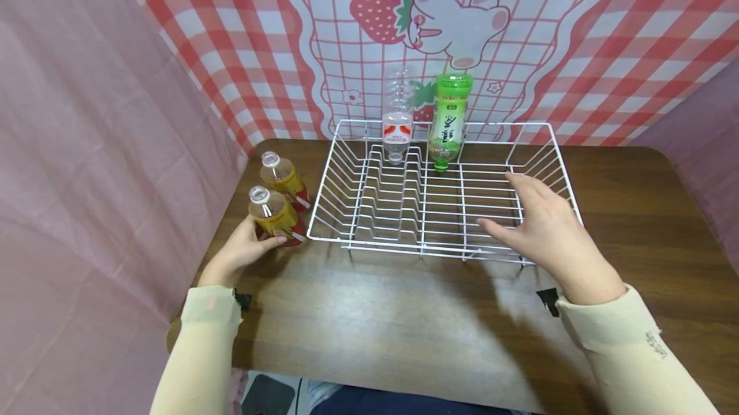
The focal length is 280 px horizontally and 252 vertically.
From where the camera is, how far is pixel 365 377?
45.6 cm

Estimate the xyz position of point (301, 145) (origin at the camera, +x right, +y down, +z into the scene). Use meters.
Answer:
(-0.173, -0.191, 0.781)

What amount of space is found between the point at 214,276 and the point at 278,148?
1.474 ft

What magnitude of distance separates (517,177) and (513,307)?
0.887ft

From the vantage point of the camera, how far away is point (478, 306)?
1.644 feet

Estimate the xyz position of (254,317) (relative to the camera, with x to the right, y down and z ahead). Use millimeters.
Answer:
(-201, 226, 516)

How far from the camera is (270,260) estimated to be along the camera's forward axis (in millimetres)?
586

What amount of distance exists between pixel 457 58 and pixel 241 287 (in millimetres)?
639

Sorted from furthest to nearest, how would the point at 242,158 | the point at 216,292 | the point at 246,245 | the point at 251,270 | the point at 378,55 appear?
the point at 242,158
the point at 251,270
the point at 378,55
the point at 246,245
the point at 216,292

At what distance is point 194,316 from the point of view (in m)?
0.400

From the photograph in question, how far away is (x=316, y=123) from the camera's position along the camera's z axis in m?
0.710

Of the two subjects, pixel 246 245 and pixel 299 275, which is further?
pixel 299 275

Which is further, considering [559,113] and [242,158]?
[242,158]

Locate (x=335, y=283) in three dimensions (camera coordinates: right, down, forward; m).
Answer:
(-0.054, 0.165, 0.542)

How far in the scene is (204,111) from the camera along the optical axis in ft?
1.829

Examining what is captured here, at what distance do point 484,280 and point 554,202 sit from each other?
245mm

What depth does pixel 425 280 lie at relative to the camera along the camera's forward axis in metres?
0.533

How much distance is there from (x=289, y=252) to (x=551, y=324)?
1.644ft

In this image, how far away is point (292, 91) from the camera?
627mm

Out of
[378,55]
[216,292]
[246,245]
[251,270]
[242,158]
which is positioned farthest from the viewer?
[242,158]

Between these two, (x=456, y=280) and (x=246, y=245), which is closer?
(x=246, y=245)

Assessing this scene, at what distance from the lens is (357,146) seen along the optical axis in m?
0.726

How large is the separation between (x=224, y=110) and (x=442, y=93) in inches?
18.56
